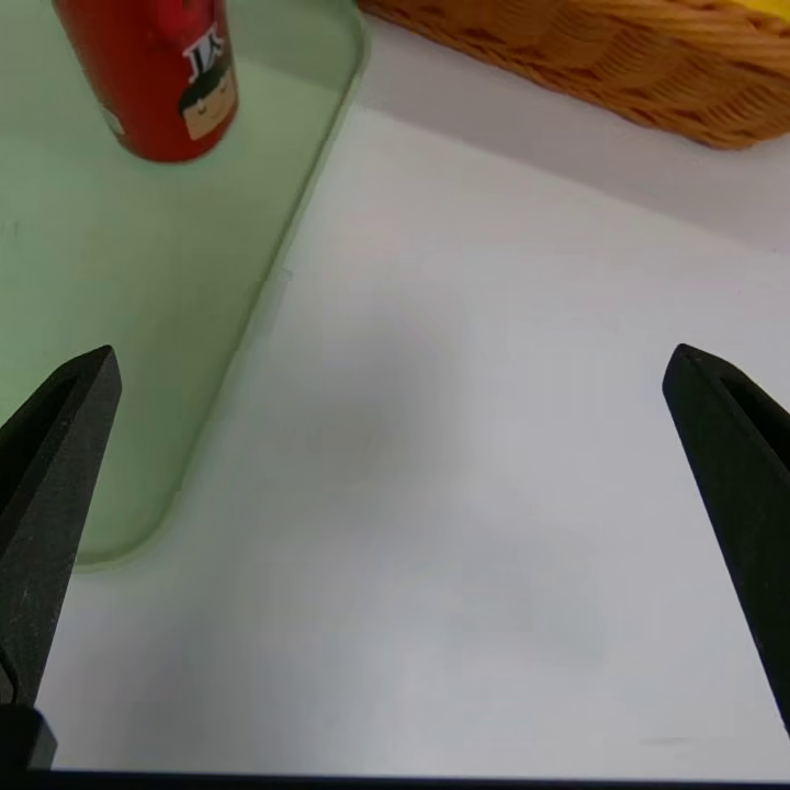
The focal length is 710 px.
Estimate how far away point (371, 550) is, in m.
0.269
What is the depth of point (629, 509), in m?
0.277
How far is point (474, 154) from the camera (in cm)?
31.1
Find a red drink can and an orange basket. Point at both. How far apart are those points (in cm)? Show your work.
Red drink can: at (154, 51), depth ≈ 23.9 cm
Orange basket: at (720, 75), depth ≈ 25.8 cm
Offset across the image ≈ 20.2 cm
Depth offset = 25.8 − 23.9 = 1.9 cm
Total distance = √(offset across the image² + depth offset²) = √(20.2² + 1.9²) = 20.3 cm
